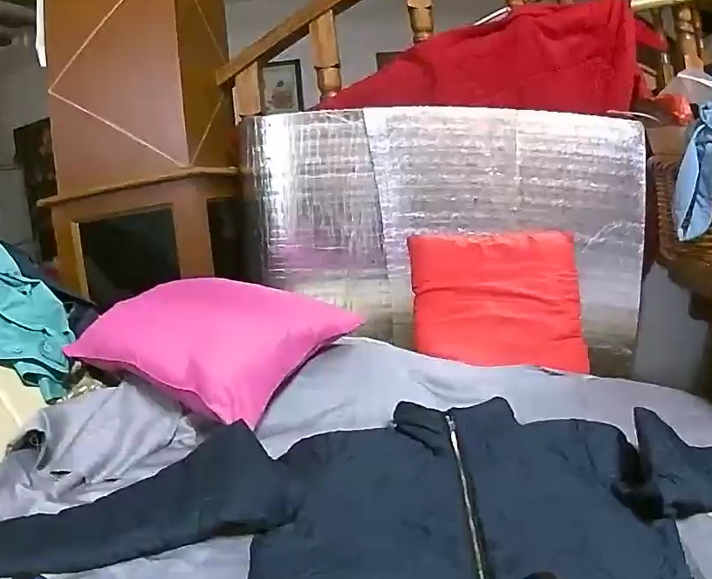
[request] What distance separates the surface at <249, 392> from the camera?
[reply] Approximately 758 millimetres.
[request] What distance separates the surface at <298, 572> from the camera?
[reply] Approximately 451 millimetres.
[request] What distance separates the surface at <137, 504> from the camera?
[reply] Approximately 546 millimetres.
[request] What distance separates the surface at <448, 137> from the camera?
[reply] Approximately 1244 millimetres.
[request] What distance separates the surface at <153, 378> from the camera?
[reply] Approximately 771 millimetres.
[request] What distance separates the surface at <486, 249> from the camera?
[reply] Approximately 1240 millimetres.
